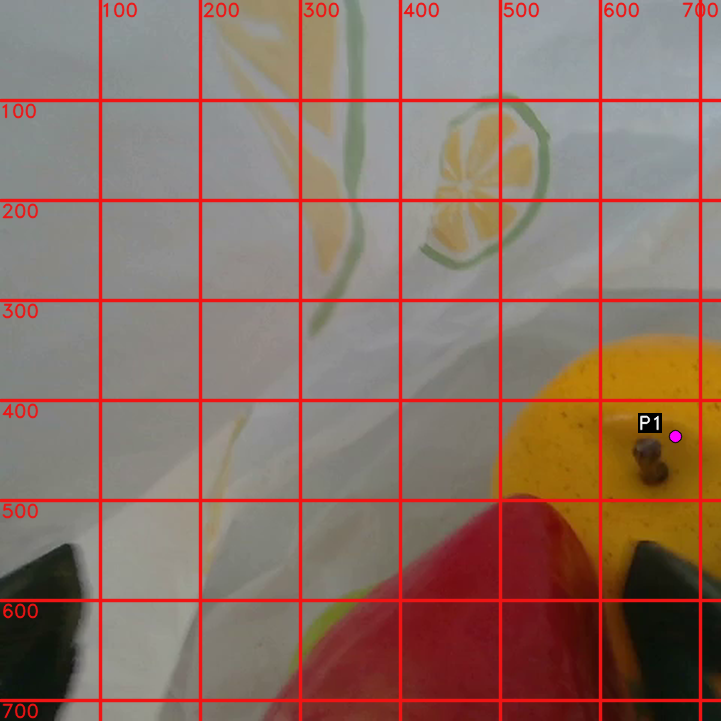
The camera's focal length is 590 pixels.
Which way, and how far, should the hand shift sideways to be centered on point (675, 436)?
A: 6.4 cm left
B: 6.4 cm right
B: 6.4 cm right
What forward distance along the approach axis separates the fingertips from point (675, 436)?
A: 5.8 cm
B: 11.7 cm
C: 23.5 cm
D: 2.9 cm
D: 2.9 cm
